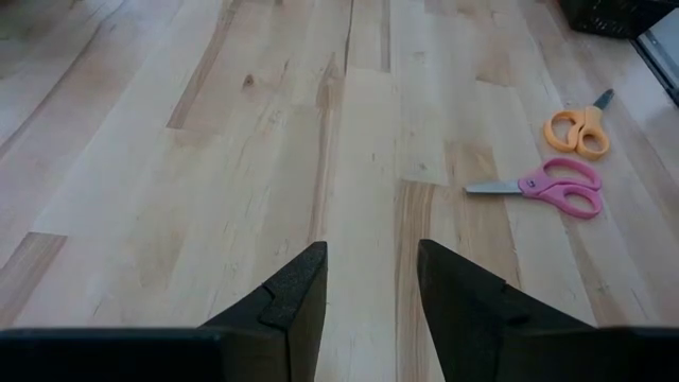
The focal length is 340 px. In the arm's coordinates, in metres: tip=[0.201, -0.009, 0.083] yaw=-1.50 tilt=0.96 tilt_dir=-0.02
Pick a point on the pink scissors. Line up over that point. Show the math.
Pink scissors: pixel (538, 186)
Where the gripper would land: (338, 329)
Offset right in the image ~ 0.154 m
Offset up in the image ~ 0.108 m
Image right, in the arm's axes = (cos(yaw), sin(yaw)) = (cos(-1.50), sin(-1.50)) = (0.071, -0.997)
Image up, in the arm's axes = (-sin(yaw), cos(yaw)) = (0.997, 0.071)
Move = offset right * image right + offset up * image up = 0.154 * (0.071, -0.997) + 0.108 * (0.997, 0.071) = (0.119, -0.146) m
New position = tip + move = (0.201, -0.009) + (0.119, -0.146) = (0.320, -0.155) m
Length of the move = sqrt(0.119**2 + (-0.146)**2) = 0.188 m
Lined up to begin with (within 0.02 m)? 0.188 >= 0.02, so no
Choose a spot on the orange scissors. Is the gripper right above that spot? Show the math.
Orange scissors: pixel (586, 118)
Where the gripper would land: (338, 329)
Offset right in the image ~ 0.232 m
Offset up in the image ~ 0.195 m
Image right, in the arm's axes = (cos(yaw), sin(yaw)) = (cos(-1.50), sin(-1.50)) = (0.071, -0.997)
Image up, in the arm's axes = (-sin(yaw), cos(yaw)) = (0.997, 0.071)
Move = offset right * image right + offset up * image up = 0.232 * (0.071, -0.997) + 0.195 * (0.997, 0.071) = (0.211, -0.217) m
New position = tip + move = (0.201, -0.009) + (0.211, -0.217) = (0.412, -0.226) m
Length of the move = sqrt(0.211**2 + (-0.217)**2) = 0.303 m
Lined up (within 0.02 m)? 0.303 >= 0.02, so no
